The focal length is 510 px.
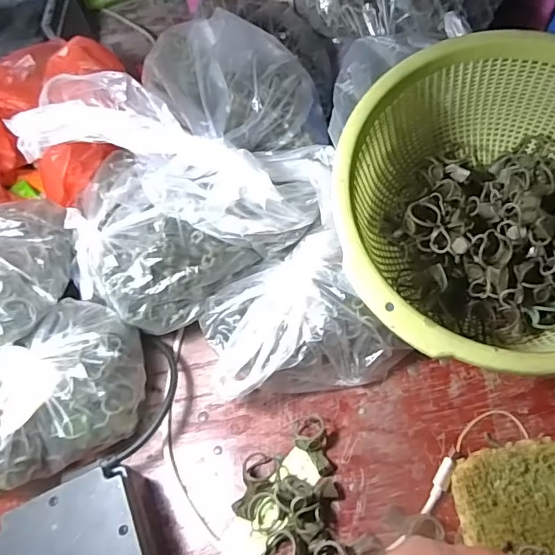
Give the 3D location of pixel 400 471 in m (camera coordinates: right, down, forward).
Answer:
(0.082, 0.124, 0.325)

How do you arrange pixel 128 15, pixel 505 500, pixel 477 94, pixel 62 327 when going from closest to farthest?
pixel 505 500
pixel 477 94
pixel 62 327
pixel 128 15

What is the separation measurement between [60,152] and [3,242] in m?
0.078

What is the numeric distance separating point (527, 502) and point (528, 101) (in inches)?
9.61

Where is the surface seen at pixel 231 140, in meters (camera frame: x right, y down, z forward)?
(-0.026, -0.089, 0.334)

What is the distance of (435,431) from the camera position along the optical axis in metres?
0.333

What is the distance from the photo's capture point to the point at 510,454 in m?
0.281

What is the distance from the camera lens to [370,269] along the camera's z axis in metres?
0.255

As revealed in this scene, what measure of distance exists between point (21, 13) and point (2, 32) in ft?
0.099

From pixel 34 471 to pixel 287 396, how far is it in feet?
0.521

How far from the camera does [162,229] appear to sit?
348mm

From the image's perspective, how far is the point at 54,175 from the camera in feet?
1.347

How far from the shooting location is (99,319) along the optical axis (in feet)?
1.172

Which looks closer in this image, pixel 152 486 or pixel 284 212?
pixel 284 212

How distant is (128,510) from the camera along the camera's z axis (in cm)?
29.7

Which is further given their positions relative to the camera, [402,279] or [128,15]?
[128,15]

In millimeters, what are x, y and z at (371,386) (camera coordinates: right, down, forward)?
(69, 76, 356)

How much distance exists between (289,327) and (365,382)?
0.067 meters

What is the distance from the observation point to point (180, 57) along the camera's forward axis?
380 millimetres

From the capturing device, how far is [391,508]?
0.316 metres

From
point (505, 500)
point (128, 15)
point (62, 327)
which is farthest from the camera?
point (128, 15)

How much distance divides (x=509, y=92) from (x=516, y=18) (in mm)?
153
